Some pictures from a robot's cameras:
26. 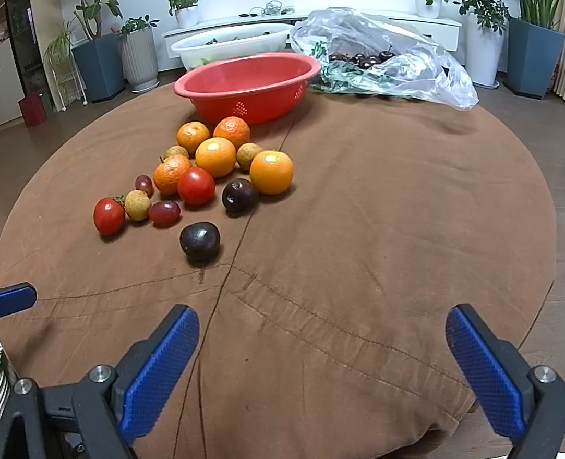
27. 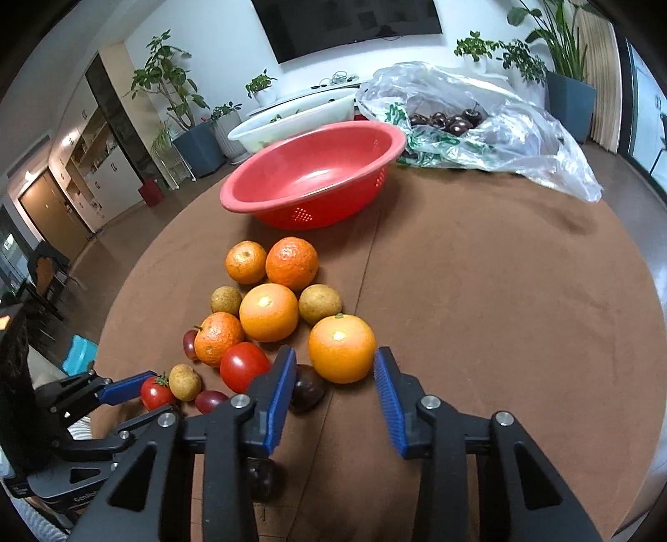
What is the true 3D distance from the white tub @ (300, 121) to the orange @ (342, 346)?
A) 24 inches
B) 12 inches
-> B) 12 inches
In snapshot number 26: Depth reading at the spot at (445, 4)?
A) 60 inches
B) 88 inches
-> A) 60 inches
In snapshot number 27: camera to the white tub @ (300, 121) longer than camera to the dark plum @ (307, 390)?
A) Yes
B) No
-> A) Yes
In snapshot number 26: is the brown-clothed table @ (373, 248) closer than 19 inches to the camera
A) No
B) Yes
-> B) Yes
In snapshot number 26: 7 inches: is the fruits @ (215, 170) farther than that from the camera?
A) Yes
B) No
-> A) Yes
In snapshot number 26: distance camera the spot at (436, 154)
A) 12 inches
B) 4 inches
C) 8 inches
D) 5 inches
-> A) 12 inches
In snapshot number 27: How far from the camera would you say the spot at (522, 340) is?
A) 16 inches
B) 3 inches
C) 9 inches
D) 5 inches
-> D) 5 inches
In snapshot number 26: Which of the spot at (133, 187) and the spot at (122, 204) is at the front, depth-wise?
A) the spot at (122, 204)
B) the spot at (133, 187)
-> A) the spot at (122, 204)
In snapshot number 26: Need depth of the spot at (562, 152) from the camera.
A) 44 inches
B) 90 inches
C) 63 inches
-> A) 44 inches
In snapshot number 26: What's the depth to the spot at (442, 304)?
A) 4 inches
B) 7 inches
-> B) 7 inches
